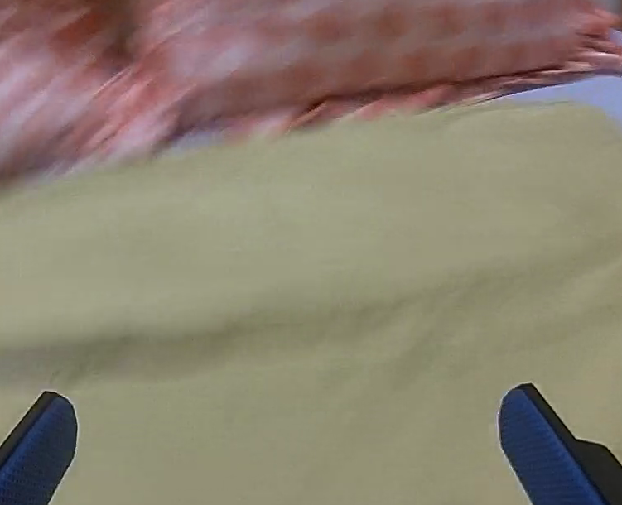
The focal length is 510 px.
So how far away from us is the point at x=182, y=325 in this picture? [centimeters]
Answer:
23.4cm
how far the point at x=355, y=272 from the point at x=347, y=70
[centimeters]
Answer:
18.7cm
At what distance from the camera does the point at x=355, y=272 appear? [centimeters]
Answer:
25.6cm
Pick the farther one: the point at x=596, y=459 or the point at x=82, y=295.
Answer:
the point at x=82, y=295
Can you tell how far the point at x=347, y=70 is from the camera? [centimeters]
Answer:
36.9cm
